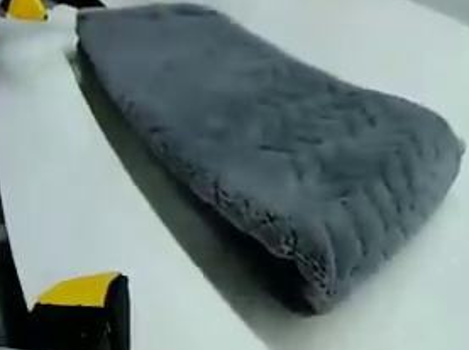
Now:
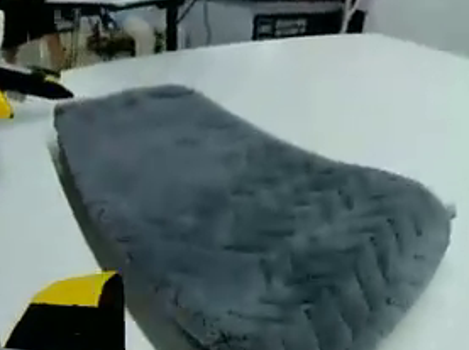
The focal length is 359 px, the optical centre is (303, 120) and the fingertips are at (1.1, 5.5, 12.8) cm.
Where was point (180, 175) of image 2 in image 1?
[207, 82]
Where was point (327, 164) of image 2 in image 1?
[349, 88]
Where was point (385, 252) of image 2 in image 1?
[409, 165]
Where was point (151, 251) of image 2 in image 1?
[185, 141]
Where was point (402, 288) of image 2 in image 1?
[422, 199]
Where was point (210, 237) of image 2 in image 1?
[240, 137]
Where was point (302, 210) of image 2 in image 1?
[327, 123]
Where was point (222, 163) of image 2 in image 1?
[248, 76]
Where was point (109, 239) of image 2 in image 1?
[141, 128]
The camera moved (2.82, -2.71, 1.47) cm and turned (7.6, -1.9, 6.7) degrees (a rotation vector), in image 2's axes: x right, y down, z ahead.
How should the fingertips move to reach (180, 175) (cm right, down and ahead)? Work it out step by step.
In image 1: (207, 82)
Lens distortion: too large to triangulate
Depth: about 25.5 cm
Right of the camera: about -9.2 cm
Down from the camera: about 4.1 cm
From the fingertips = (right, down, depth) - fingertips = (-9.2, 4.1, 25.5) - (1.1, 5.5, 12.8) = (-10.3, -1.4, 12.7) cm
Would the fingertips close on that exact spot? no
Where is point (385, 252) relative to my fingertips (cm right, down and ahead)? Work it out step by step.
In image 1: (409, 165)
Lens distortion: too large to triangulate
Depth: about 18.8 cm
Right of the camera: about 4.6 cm
Down from the camera: about 7.5 cm
From the fingertips = (right, down, depth) - fingertips = (4.6, 7.5, 18.8) - (1.1, 5.5, 12.8) = (3.5, 2.0, 6.0) cm
Would the fingertips close on that exact spot? no
